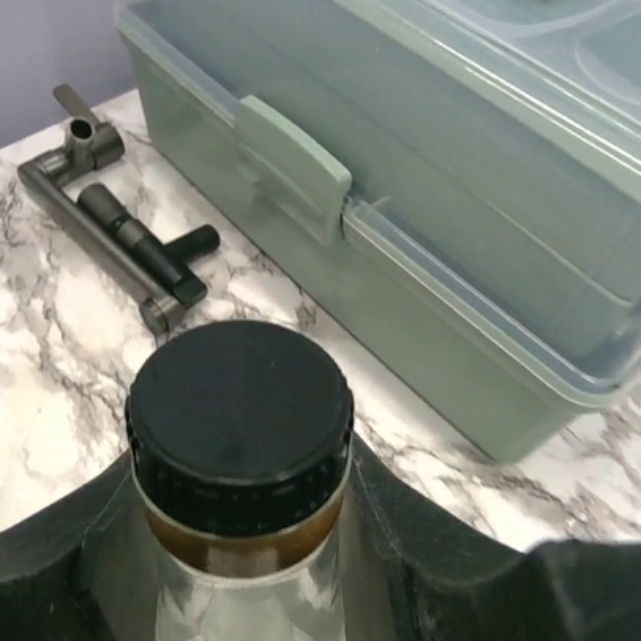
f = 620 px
Input: I need to know which of the translucent grey-green toolbox and the black cap is farther from the camera.
Output: the translucent grey-green toolbox
Input: Does the black cap surpass 5.5 centimeters in width? Answer yes or no.
Output: no
